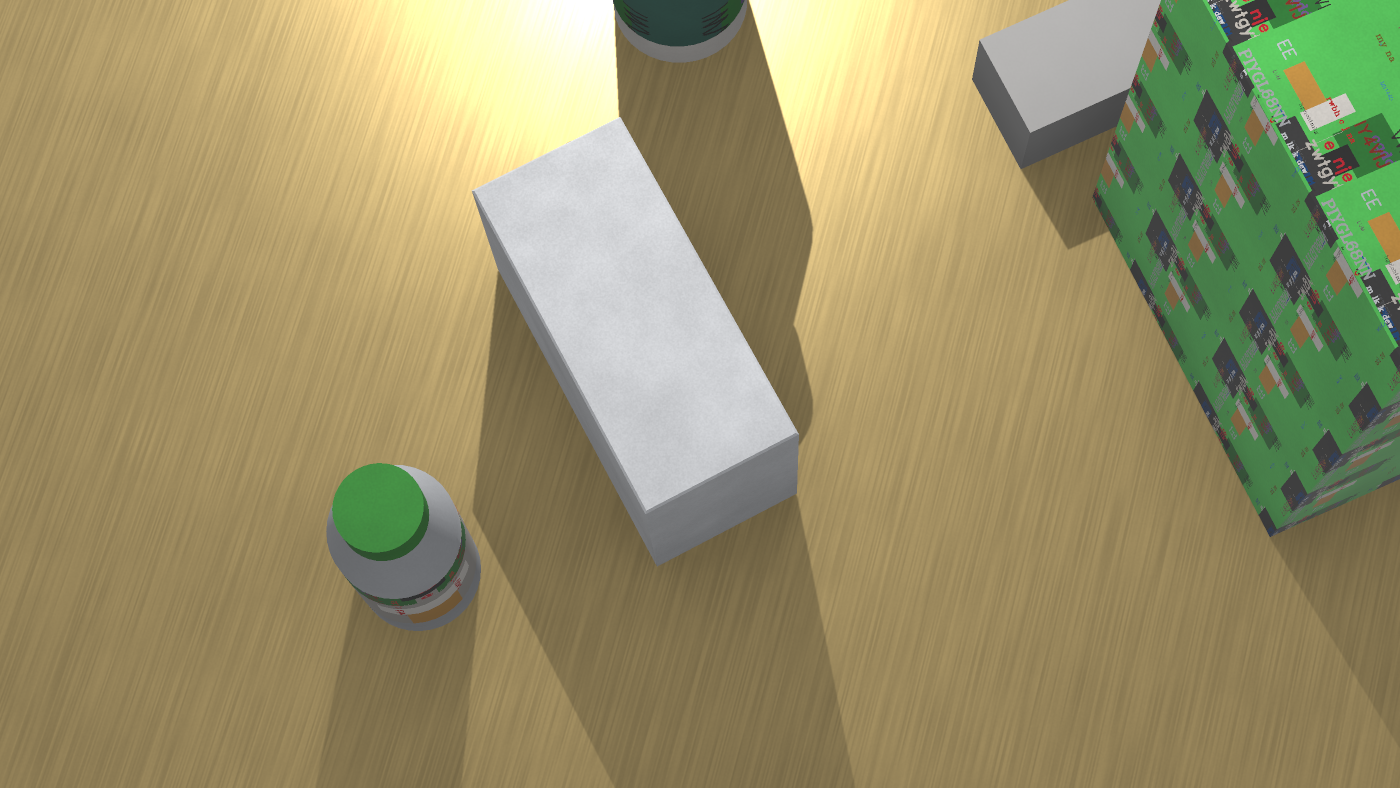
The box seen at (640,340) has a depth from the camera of 0.814 metres.
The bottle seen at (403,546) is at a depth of 0.784 metres.
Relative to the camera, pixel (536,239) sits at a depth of 0.825 metres.
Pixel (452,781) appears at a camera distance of 0.856 metres.
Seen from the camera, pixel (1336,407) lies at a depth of 0.747 metres.
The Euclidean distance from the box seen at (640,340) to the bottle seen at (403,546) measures 0.106 metres.
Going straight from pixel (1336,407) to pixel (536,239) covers 0.271 metres.
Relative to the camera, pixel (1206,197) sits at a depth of 0.783 metres.
